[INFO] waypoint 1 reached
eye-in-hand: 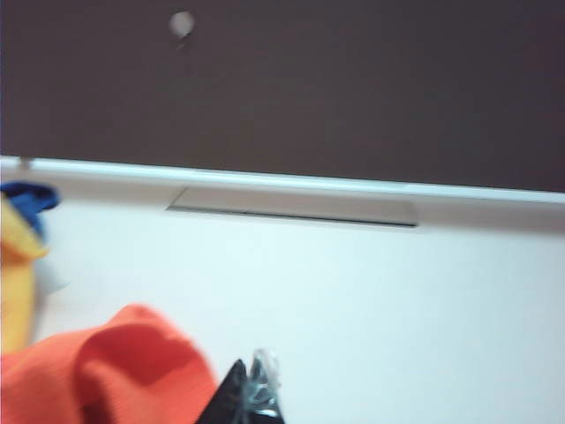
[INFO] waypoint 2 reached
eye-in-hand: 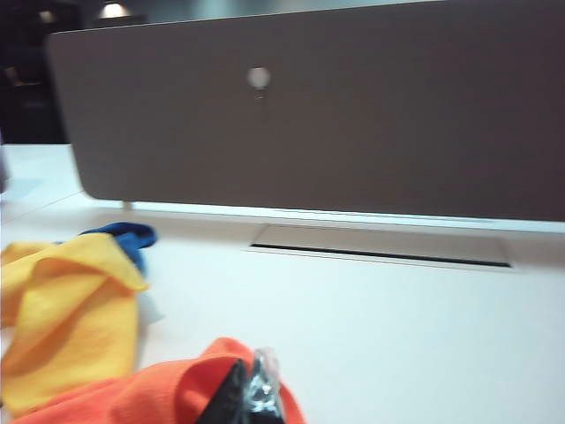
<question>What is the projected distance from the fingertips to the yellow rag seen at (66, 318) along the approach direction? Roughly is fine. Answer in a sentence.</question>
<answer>The remaining forward travel before the fingers are even with the yellow rag seen at (66, 318) is 20 cm.</answer>
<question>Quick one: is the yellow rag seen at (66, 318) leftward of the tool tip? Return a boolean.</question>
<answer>true</answer>
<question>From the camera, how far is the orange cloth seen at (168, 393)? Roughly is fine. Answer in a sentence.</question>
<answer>The depth of the orange cloth seen at (168, 393) is 25 cm.</answer>
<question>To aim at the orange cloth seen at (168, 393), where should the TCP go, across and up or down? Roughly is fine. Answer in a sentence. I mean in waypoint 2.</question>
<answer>The in-plane displacement between the gripper axis and the orange cloth seen at (168, 393) amounts to 7 cm to the left and 15 cm down.</answer>
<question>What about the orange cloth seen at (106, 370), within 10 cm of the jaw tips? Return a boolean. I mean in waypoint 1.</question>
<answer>false</answer>
